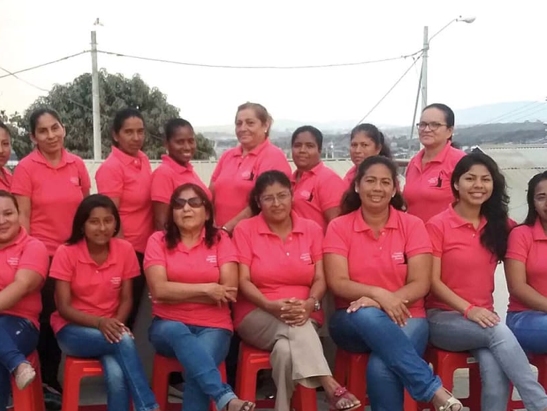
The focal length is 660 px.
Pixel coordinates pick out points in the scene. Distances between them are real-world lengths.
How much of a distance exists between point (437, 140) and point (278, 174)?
3.21 feet

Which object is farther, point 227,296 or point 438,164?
point 438,164

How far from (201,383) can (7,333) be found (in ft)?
2.95

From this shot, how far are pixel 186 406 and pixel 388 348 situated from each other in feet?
2.97

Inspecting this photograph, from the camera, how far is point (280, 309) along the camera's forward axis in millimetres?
3015

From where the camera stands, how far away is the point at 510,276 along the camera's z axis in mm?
3224

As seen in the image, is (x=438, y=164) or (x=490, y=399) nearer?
(x=490, y=399)

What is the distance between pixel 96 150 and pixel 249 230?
47.8 ft

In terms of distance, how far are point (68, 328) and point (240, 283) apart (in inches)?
32.5

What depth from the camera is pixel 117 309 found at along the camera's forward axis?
3163 millimetres

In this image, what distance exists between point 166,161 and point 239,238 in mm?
755

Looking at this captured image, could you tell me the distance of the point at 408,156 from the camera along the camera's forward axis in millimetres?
20370

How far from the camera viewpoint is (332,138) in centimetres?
979

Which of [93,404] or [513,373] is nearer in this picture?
[513,373]

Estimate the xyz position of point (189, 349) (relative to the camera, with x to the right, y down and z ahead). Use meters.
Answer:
(-0.37, 0.63, 2.85)

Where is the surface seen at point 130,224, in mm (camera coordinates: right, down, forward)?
(-790, 103, 3628)

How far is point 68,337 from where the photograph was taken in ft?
9.80

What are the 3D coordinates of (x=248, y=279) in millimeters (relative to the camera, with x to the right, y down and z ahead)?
(-122, 353, 3168)

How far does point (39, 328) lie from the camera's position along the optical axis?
125 inches

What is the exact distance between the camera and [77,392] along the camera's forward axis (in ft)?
9.53

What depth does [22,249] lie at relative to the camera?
9.97 ft
